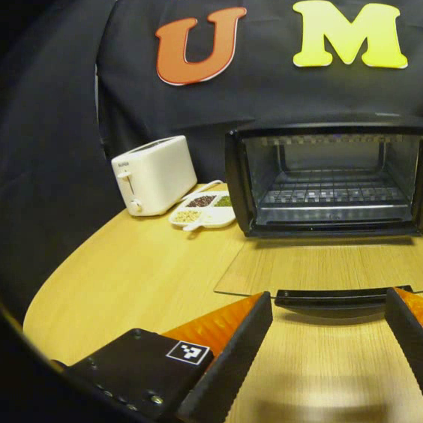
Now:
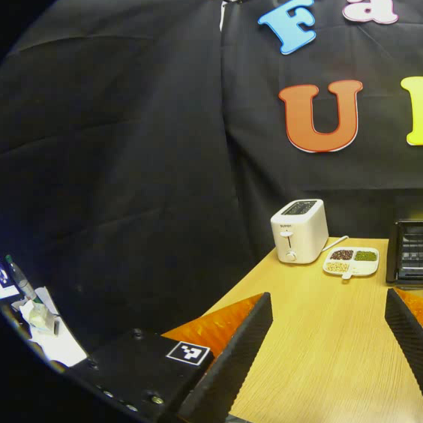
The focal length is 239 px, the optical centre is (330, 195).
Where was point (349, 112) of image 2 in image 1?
[227, 37]
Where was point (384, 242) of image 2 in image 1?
hidden
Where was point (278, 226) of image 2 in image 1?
[117, 167]
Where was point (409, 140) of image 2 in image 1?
[297, 61]
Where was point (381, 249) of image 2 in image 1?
hidden
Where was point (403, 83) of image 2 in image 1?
[296, 6]
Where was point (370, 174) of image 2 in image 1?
[245, 104]
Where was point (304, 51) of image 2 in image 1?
out of view
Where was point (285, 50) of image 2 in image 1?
out of view
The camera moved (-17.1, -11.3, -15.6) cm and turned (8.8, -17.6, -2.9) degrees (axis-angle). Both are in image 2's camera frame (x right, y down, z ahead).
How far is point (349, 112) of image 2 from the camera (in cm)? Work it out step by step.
In image 1: (227, 37)
Lens distortion: too large to triangulate
Depth by eye ~ 82.3 cm
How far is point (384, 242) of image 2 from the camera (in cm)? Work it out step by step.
In image 1: hidden, so can't triangulate
Depth by eye ~ 77.5 cm
